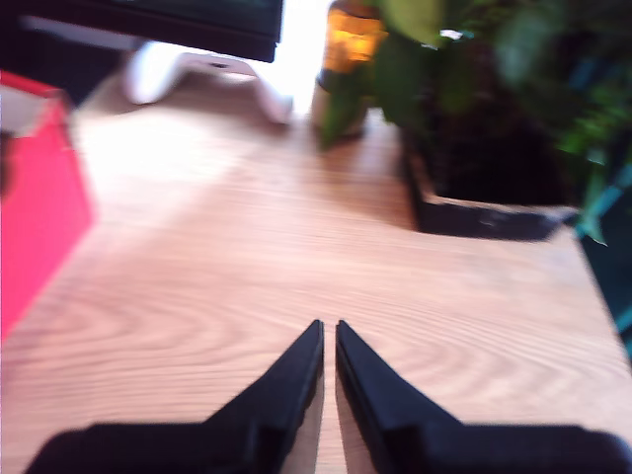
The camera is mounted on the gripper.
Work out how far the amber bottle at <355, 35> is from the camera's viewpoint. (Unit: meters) Maybe 0.359 m.
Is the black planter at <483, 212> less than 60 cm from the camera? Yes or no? Yes
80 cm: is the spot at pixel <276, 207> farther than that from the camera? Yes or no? No
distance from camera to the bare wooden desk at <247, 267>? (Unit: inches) 12.8 in, roughly.
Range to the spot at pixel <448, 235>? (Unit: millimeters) Maybe 372 mm.
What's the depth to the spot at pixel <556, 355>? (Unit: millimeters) The spot at pixel <556, 355> sits about 311 mm away.
